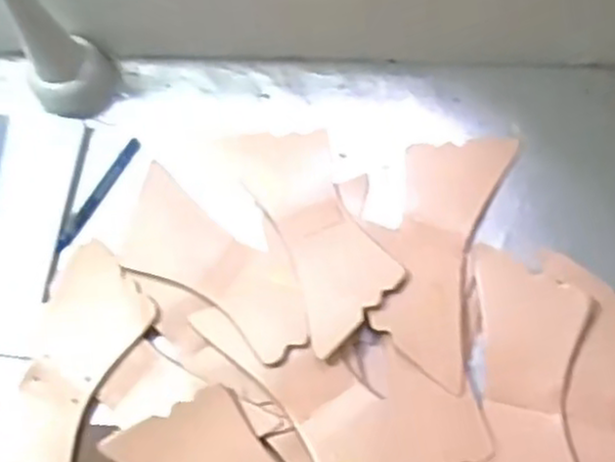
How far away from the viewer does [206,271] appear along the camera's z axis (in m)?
0.601

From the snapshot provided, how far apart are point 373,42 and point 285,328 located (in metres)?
0.277

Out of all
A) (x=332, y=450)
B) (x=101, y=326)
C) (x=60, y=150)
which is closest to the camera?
(x=332, y=450)

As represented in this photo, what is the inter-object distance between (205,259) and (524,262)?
0.258 meters

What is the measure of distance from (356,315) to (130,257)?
19.3 cm

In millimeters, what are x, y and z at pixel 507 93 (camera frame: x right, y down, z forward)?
(179, -123, 663)

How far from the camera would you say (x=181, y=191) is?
2.082 ft

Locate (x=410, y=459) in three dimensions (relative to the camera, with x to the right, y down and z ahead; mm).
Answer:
(72, 161, 524)

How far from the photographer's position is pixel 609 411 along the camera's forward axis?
1.793 ft

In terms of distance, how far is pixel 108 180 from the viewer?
643mm

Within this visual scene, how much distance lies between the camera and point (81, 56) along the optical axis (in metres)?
0.640

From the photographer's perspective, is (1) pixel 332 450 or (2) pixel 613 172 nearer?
(1) pixel 332 450

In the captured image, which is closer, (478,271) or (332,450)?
(332,450)

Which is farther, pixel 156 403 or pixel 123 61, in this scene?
pixel 123 61

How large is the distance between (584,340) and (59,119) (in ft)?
1.566

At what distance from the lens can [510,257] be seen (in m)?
0.598

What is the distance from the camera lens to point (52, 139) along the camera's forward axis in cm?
65.6

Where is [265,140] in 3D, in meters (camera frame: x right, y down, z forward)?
(-0.037, -0.079, 0.650)

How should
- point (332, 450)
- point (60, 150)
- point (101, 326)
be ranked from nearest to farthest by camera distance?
point (332, 450), point (101, 326), point (60, 150)

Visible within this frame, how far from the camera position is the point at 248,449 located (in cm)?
54.4

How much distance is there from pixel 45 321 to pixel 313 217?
0.760 ft

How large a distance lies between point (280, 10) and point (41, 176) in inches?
10.08

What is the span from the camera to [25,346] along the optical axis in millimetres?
596
